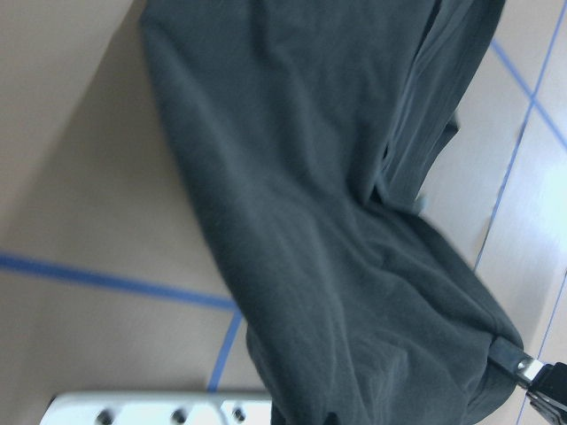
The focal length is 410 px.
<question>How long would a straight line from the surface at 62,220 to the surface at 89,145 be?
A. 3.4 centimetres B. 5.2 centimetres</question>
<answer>B</answer>
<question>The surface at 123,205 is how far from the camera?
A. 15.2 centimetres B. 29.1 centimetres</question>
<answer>B</answer>
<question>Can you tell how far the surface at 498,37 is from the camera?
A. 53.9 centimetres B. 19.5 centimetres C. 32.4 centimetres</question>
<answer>A</answer>
